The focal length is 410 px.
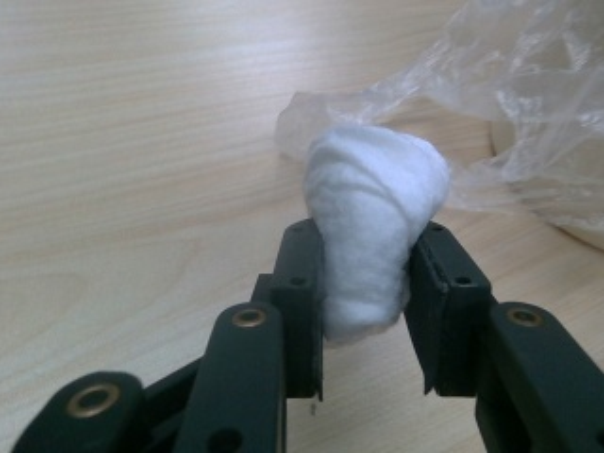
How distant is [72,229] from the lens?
171 mm

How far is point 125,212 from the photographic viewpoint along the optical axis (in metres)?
0.177

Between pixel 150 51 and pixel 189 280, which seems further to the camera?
pixel 150 51

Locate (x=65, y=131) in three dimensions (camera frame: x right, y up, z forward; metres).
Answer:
(-0.112, 0.045, 0.199)

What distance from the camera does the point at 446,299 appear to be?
7.5cm

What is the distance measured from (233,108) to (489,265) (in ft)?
0.492

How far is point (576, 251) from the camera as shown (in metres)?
0.189

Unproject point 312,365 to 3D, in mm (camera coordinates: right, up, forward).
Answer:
(2, -27, 78)

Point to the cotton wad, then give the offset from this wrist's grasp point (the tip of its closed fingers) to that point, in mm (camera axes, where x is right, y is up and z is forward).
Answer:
(370, 227), offset (-1, 7, -22)

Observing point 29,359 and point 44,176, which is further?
point 44,176

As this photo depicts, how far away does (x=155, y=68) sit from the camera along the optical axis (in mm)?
230

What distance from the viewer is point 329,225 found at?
94 millimetres

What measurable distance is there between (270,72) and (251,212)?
10.0 cm

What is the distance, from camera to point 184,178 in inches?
7.49

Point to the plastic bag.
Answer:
(586,121)

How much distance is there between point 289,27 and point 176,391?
253 mm

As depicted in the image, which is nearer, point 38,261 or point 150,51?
point 38,261

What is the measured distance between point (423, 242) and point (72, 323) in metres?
0.127

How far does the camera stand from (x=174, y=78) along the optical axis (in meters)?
0.227
